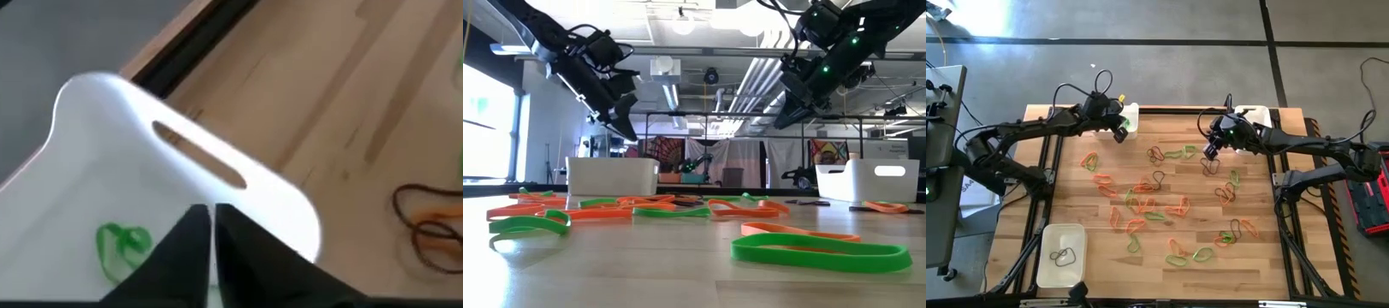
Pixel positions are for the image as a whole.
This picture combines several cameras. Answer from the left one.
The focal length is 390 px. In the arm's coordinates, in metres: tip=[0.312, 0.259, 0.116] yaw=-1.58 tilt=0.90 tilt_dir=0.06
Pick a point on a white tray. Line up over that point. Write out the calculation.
White tray: pixel (151, 133)
Spot straight below the gripper: (219, 305)
Gap right in the image ~ -0.030 m
Gap up in the image ~ 0.073 m
Image right, in the arm's axes = (cos(yaw), sin(yaw)) = (cos(-1.58), sin(-1.58)) = (-0.009, -1.000)
Image up, in the arm's axes = (-sin(yaw), cos(yaw)) = (1.000, -0.009)
Move = gap right * image right + gap up * image up = -0.030 * (-0.009, -1.000) + 0.073 * (1.000, -0.009) = (0.073, 0.029) m
Target = tip + move = (0.312, 0.259) + (0.073, 0.029) = (0.385, 0.288) m
Length of the move = sqrt(0.073**2 + 0.029**2) = 0.079 m
Lined up to begin with (within 0.02 m)? 0.079 >= 0.02, so no
